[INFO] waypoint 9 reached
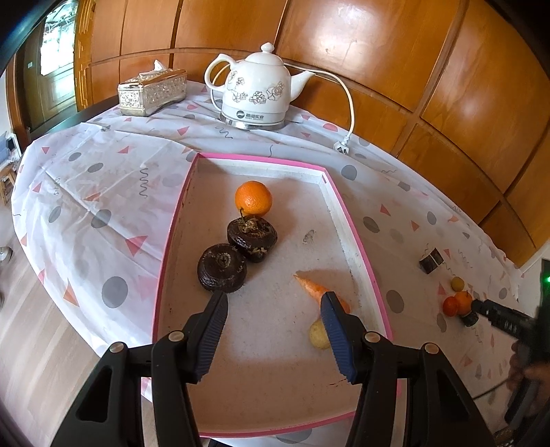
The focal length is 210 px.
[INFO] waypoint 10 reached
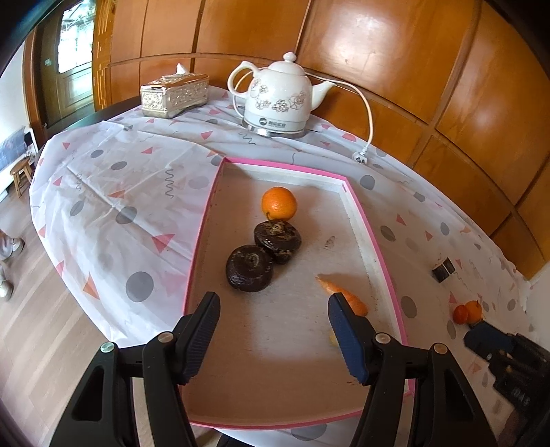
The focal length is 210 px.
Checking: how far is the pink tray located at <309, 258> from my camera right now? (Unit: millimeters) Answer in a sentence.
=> I'd estimate 226mm.
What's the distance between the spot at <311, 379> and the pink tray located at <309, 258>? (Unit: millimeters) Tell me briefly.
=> roughly 126mm
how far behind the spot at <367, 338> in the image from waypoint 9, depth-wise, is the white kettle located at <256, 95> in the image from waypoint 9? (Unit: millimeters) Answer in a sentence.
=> I'd say 266mm.
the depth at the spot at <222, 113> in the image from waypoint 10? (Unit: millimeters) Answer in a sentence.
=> It's 462mm away.
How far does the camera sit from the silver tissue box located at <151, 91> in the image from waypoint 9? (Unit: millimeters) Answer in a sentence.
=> It's roughly 348mm from the lens.
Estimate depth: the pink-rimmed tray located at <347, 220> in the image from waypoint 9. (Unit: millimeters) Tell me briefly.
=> About 236mm from the camera.
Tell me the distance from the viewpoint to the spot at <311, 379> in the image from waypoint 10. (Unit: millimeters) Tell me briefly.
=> Close to 145mm.
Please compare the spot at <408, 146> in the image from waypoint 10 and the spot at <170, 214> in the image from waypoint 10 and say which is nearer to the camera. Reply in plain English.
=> The spot at <170, 214> in the image from waypoint 10, I think.
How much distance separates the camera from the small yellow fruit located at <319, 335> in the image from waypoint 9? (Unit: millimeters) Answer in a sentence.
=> The depth is 151mm.
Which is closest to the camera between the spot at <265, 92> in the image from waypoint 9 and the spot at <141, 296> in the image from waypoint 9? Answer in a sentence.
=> That would be the spot at <141, 296> in the image from waypoint 9.
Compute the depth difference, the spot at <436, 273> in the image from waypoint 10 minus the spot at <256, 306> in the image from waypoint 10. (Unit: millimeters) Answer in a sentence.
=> My estimate is 83mm.
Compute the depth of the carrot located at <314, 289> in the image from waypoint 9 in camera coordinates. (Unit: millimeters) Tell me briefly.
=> Around 186mm.
